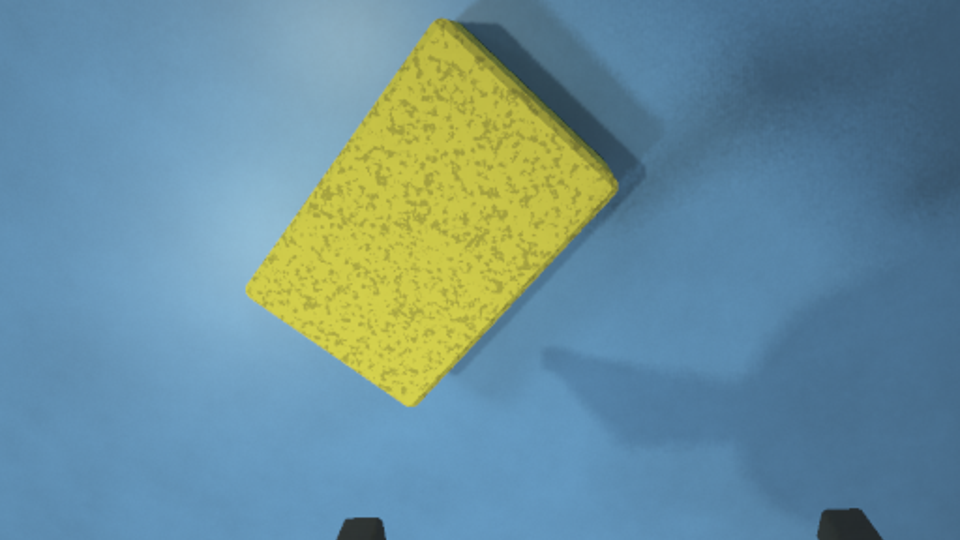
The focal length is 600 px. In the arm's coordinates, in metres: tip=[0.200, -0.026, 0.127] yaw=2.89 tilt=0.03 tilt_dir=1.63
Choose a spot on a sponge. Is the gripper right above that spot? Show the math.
Sponge: at (432, 218)
Where the gripper would land: (568, 304)
Offset right in the picture ≈ -0.040 m
Offset up in the picture ≈ 0.042 m
Picture right, in the arm's axes = (cos(yaw), sin(yaw)) = (cos(2.89), sin(2.89)) = (-0.969, 0.249)
Picture up, in the arm's axes = (-sin(yaw), cos(yaw)) = (-0.249, -0.969)
Move = offset right × picture right + offset up × picture up = -0.040 × (-0.969, 0.249) + 0.042 × (-0.249, -0.969) = (0.028, -0.051) m
New position = tip + move = (0.200, -0.026) + (0.028, -0.051) = (0.228, -0.077) m
Distance to move = √(0.028² + (-0.051)²) = 0.058 m
Lined up (within 0.02 m)? 0.058 ≥ 0.02, so no
